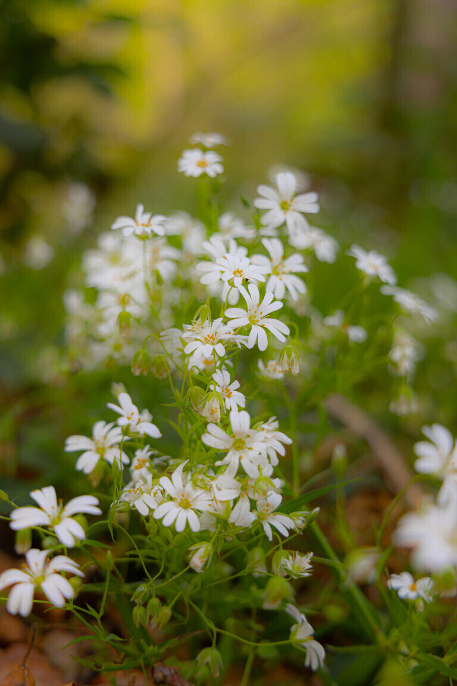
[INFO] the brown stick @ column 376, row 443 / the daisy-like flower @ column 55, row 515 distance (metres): 0.155
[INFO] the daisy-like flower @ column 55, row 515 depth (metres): 0.174
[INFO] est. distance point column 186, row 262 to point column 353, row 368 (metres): 0.074
